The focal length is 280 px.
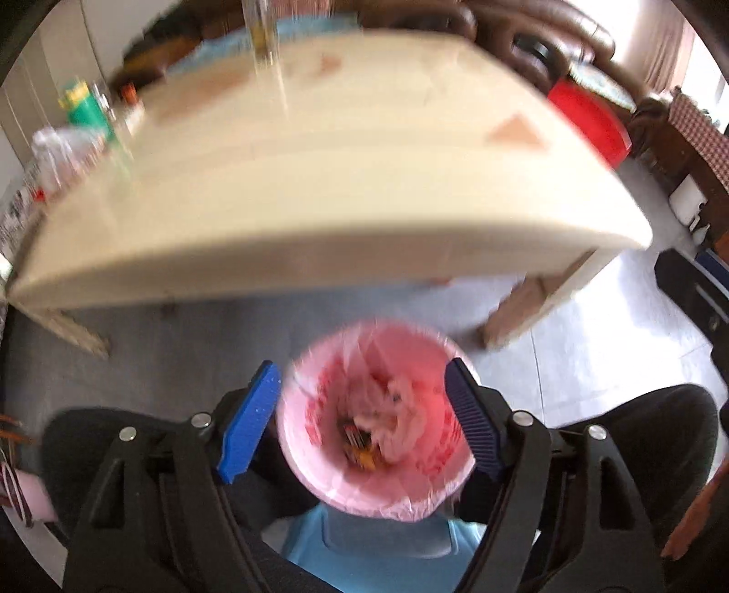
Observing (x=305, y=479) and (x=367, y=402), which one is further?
(x=367, y=402)

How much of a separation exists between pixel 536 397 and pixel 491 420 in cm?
65.8

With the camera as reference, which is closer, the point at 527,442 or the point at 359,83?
the point at 527,442

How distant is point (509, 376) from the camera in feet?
1.938

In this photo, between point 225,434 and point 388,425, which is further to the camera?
point 388,425

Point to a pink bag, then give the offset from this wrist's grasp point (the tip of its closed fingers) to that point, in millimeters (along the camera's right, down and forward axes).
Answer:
(424, 484), offset (78, 213, 167)

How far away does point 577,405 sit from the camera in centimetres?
53.7

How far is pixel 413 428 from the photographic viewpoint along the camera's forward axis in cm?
44.4

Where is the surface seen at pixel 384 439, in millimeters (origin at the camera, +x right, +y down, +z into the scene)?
(36, 260, 450)

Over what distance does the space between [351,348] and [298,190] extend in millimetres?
240

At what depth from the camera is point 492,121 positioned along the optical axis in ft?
0.924

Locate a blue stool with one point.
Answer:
(378, 548)

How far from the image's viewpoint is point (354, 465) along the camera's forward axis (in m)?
0.427

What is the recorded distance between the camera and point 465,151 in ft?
0.801

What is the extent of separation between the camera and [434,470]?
32.5cm

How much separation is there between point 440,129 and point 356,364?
0.355m

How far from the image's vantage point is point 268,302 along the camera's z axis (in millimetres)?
697

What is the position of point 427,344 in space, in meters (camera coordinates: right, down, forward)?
(0.085, 0.070, 0.372)

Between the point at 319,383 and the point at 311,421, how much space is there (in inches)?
2.52
